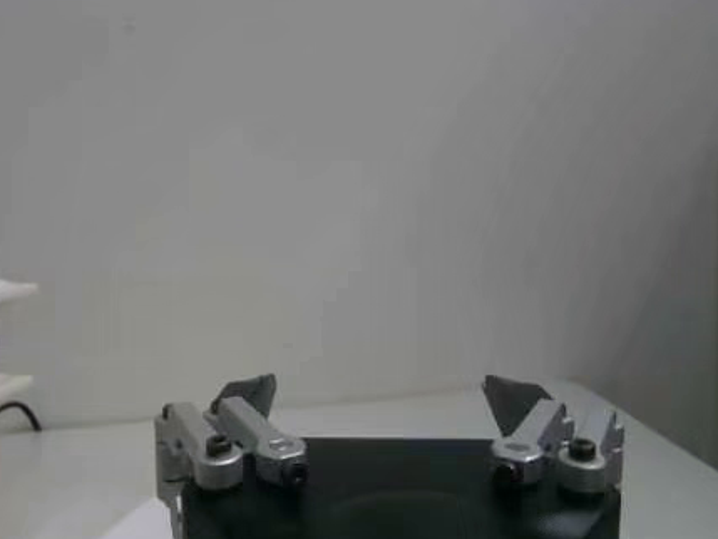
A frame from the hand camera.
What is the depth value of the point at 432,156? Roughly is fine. 64 centimeters
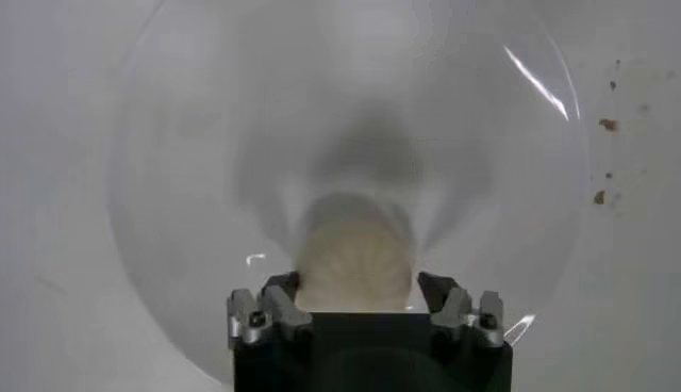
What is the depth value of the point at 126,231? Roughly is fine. 22 centimeters
